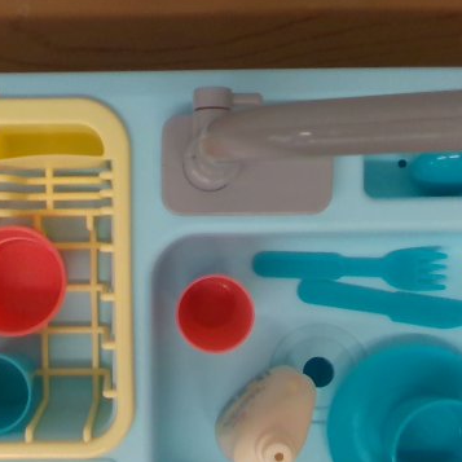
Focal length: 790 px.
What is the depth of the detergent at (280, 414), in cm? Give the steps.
Physical size ~ 6.1 cm
Opposite edges: (229, 460), (314, 385)
Size in pixels = sqrt((314 - 229)**2 + (460 - 385)**2) = 113 px
Depth = focal length * physical size / size in pixels = 790 * 6.1 / 113 = 42.6 cm
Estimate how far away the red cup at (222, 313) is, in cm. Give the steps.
Physical size ~ 4.3 cm
Opposite edges: (176, 313), (254, 313)
Size in pixels = 254 - 176 = 78 px
Depth = focal length * physical size / size in pixels = 790 * 4.3 / 78 = 43.6 cm
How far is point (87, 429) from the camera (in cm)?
40.5
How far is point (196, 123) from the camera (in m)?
0.351
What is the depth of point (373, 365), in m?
0.452
